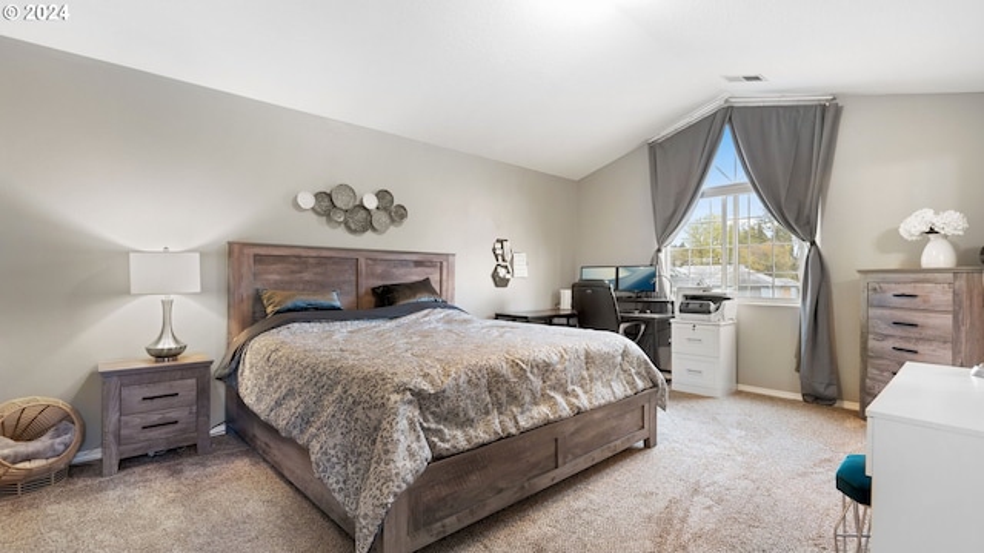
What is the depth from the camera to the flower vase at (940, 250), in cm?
328.9
